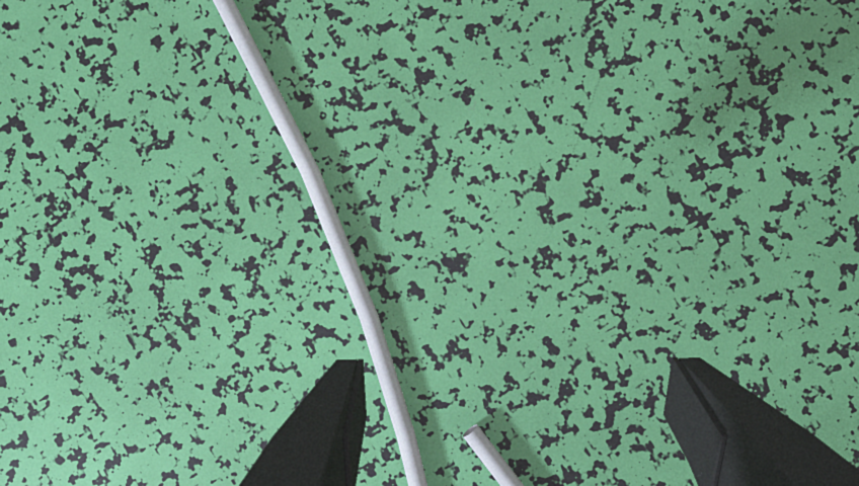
<question>To get the tool pointing straight at point x=712, y=34, which way do I go and by how much?</question>
<answer>69 mm right and 73 mm up to line up with point x=712, y=34.</answer>
<question>How far does point x=843, y=389 sit to either side of the jaws?</question>
<answer>110 mm right, roughly.</answer>
<question>Along the gripper's forward direction, how far do the fingertips have left to point x=843, y=389?</question>
<answer>Point x=843, y=389: 43 mm.</answer>
